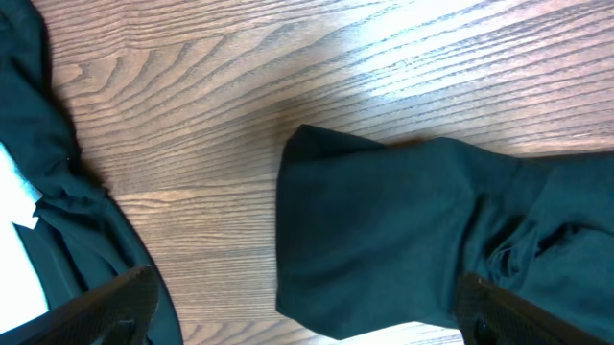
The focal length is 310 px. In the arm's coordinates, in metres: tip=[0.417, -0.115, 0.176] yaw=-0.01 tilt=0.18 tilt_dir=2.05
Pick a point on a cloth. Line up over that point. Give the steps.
Cloth: at (404, 217)
Spot straight below the gripper: (324, 150)
Gap right in the image ≈ 0.070 m
Gap up in the image ≈ -0.054 m
Image right, in the arm's axes = (cos(yaw), sin(yaw)) = (cos(-0.01), sin(-0.01)) = (1.000, -0.010)
Image up, in the arm's axes = (-sin(yaw), cos(yaw)) = (0.010, 1.000)
Move = gap right * image right + gap up * image up = 0.070 * (1.000, -0.010) + (-0.054) * (0.010, 1.000) = (0.069, -0.055) m
Target = tip + move = (0.417, -0.115) + (0.069, -0.055) = (0.486, -0.170) m
Length of the move = sqrt(0.069^2 + (-0.055)^2) = 0.088 m
Lined up before the move (within 0.02 m)? 0.088 >= 0.02, so no
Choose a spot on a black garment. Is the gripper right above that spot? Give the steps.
Black garment: at (83, 245)
Spot straight below the gripper: (324, 150)
Gap right in the image ≈ -0.231 m
Gap up in the image ≈ -0.098 m
Image right, in the arm's axes = (cos(yaw), sin(yaw)) = (cos(-0.01), sin(-0.01)) = (1.000, -0.010)
Image up, in the arm's axes = (-sin(yaw), cos(yaw)) = (0.010, 1.000)
Move = gap right * image right + gap up * image up = -0.231 * (1.000, -0.010) + (-0.098) * (0.010, 1.000) = (-0.232, -0.096) m
Target = tip + move = (0.417, -0.115) + (-0.232, -0.096) = (0.185, -0.211) m
Length of the move = sqrt((-0.232)^2 + (-0.096)^2) = 0.251 m
Lined up (within 0.02 m)? 0.251 >= 0.02, so no
